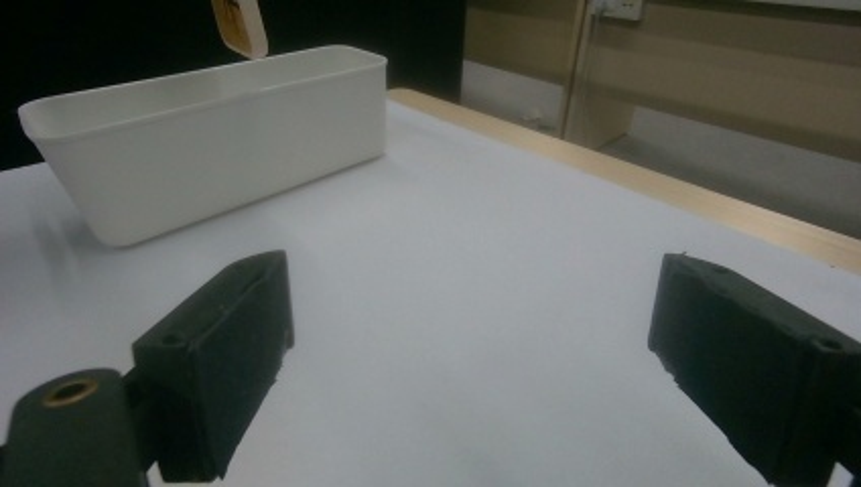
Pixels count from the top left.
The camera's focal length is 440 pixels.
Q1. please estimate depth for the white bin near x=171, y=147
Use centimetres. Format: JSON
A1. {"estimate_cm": 32}

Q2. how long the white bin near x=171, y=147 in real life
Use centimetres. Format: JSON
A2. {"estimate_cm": 26}

